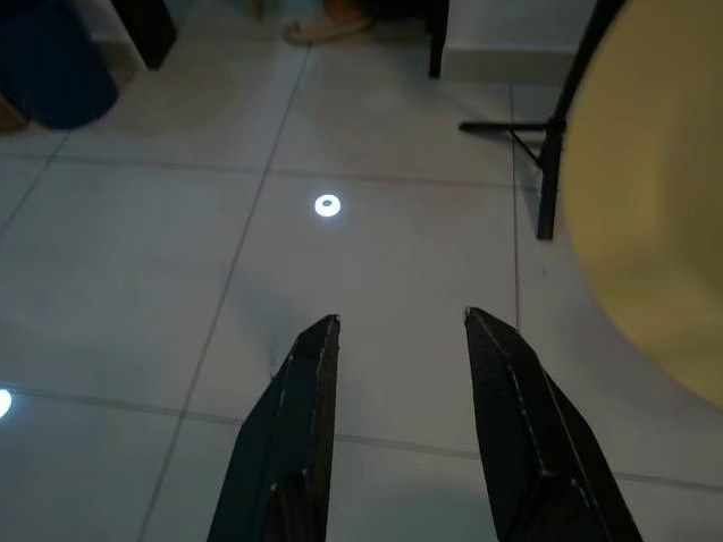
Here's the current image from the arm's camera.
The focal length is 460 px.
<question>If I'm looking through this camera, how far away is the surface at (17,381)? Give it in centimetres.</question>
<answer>Looking through the camera, the surface at (17,381) is about 84.8 centimetres away.</answer>
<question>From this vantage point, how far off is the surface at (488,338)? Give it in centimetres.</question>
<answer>The distance between the lens and the surface at (488,338) is 9.2 centimetres.</answer>
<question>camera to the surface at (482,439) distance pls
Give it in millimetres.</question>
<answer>Looking through the camera, the surface at (482,439) is about 91 millimetres away.</answer>
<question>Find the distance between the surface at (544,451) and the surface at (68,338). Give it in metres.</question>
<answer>The straight-line distance between the surface at (544,451) and the surface at (68,338) is 0.997 metres.</answer>
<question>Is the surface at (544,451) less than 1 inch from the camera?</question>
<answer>No</answer>
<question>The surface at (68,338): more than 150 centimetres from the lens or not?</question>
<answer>No</answer>
